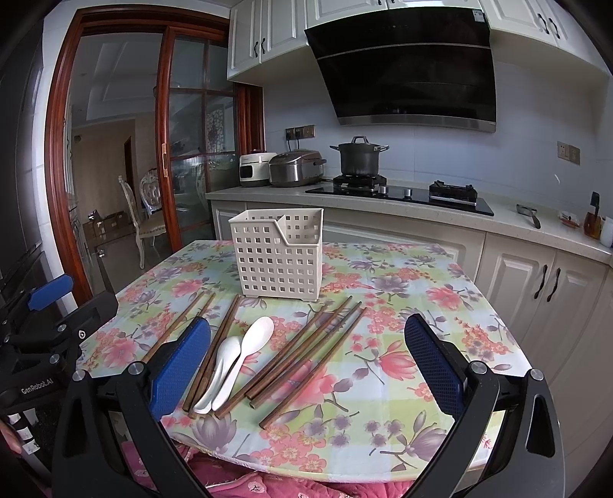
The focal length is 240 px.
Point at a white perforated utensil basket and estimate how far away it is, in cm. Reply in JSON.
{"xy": [277, 244], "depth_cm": 37.8}
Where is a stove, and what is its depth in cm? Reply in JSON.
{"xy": [371, 187], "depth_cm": 102.1}
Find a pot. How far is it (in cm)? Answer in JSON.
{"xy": [358, 156], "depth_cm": 101.5}
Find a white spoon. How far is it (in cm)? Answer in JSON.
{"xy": [228, 351], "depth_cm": 28.0}
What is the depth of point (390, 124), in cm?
117.7
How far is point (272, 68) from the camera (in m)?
1.206
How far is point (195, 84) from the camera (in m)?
1.247
